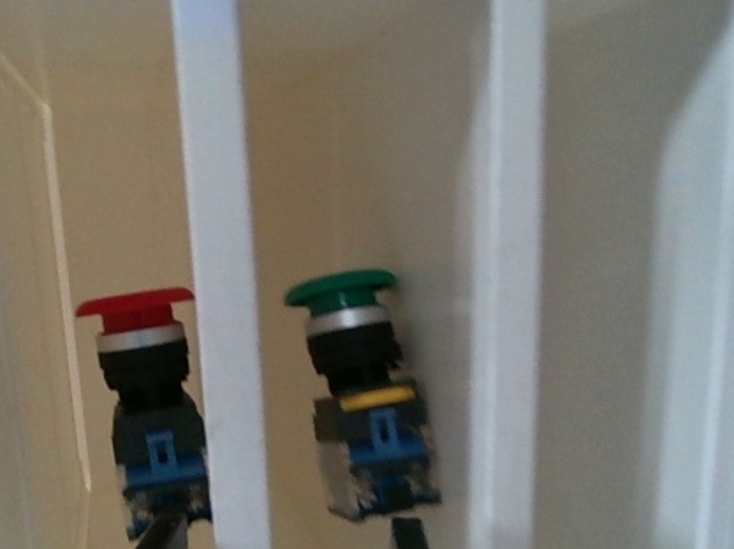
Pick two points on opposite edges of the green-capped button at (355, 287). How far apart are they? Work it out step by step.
Actual size ≈ 3.7 cm
Endpoints: (285, 302), (396, 280)
Apparent size = sqrt((396 - 285)^2 + (302 - 280)^2) = 113 px
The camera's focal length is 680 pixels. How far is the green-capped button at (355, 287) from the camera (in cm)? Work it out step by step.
Depth = focal length * actual size / apparent size = 680 * 3.7 / 113 = 22.3 cm
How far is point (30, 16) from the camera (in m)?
0.203
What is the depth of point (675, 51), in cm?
18.3
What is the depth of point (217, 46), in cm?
12.2
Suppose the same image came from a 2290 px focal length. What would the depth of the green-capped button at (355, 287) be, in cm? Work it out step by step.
Depth = focal length * actual size / apparent size = 2290 * 3.7 / 113 = 75.0 cm
